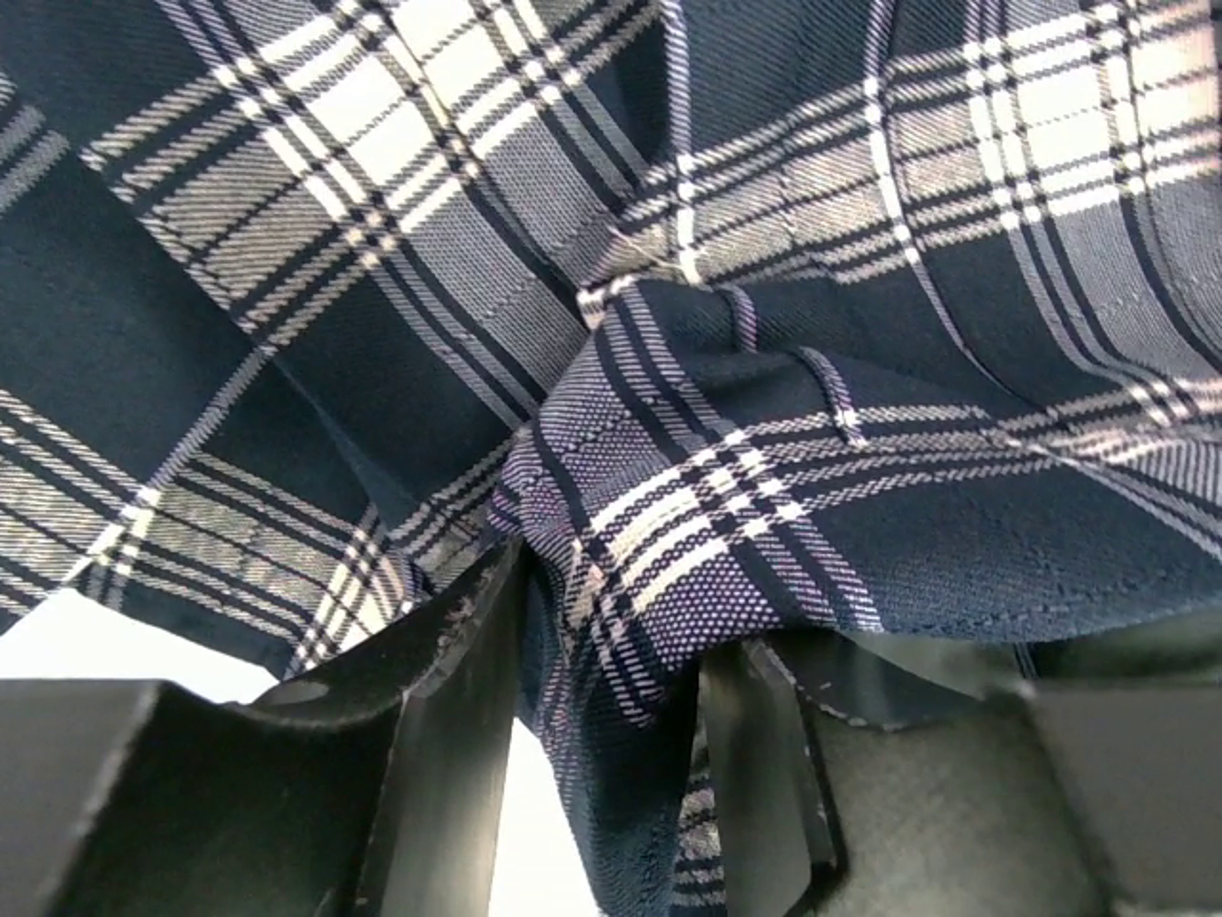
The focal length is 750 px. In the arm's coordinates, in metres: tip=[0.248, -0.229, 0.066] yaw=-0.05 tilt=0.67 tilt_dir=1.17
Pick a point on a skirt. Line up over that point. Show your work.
Skirt: pixel (764, 287)
Spot straight below the gripper: (596, 547)
Gap right in the picture ≈ 0.045 m
Gap up in the picture ≈ 0.049 m
Picture right, in the arm's axes = (cos(yaw), sin(yaw)) = (cos(-0.05), sin(-0.05)) = (0.999, -0.050)
Picture up, in the arm's axes = (-sin(yaw), cos(yaw)) = (0.050, 0.999)
Move = gap right × picture right + gap up × picture up = 0.045 × (0.999, -0.050) + 0.049 × (0.050, 0.999) = (0.047, 0.047) m
New position = tip + move = (0.248, -0.229) + (0.047, 0.047) = (0.295, -0.182) m
Distance to move = √(0.047² + 0.047²) = 0.066 m
Lined up to begin with (within 0.02 m)? 0.066 ≥ 0.02, so no
